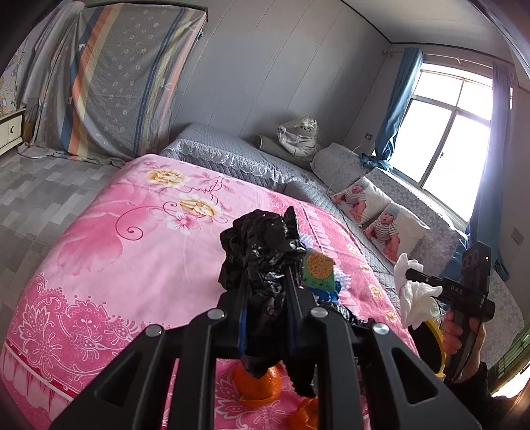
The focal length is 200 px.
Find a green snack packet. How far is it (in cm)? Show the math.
Location: (319, 270)
Edge pixels: (318, 288), (320, 252)
Size in the image = √((320 − 318)² + (288 − 252)²) = 36 px
Actual size ≈ 6.2 cm
Depth = focal length × actual size / size in the image = 200 × 6.2 / 36 = 34.4 cm
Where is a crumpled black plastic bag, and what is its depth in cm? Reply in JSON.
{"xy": [262, 265], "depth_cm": 12.1}
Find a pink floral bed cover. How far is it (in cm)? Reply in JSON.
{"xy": [132, 265], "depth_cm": 24.0}
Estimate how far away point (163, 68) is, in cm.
119.0
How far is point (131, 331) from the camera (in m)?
0.17
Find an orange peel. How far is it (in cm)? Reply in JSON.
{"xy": [257, 384], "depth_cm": 16.0}
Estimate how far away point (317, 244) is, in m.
0.52
